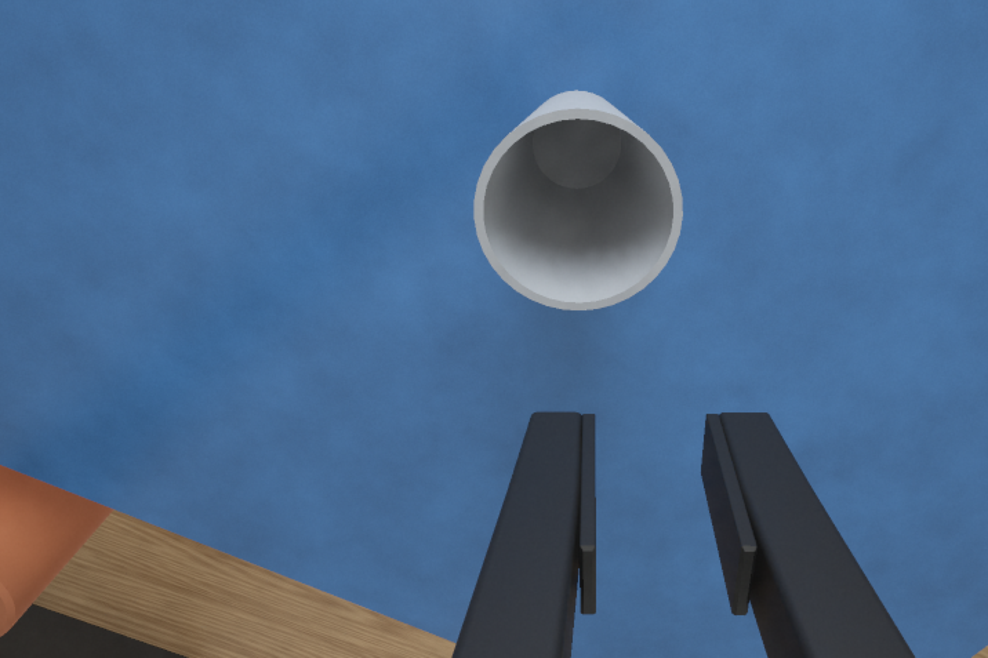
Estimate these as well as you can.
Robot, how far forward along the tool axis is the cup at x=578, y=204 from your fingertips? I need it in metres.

Estimated 0.195 metres.

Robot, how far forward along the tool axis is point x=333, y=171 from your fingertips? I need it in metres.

Estimated 0.216 metres.

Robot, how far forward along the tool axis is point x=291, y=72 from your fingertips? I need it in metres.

Estimated 0.215 metres.

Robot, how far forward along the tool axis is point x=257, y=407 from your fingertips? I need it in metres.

Estimated 0.214 metres.

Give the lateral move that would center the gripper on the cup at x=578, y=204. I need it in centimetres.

Roughly 1.6 centimetres to the left for the cup at x=578, y=204.

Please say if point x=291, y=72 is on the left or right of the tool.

My answer: left.

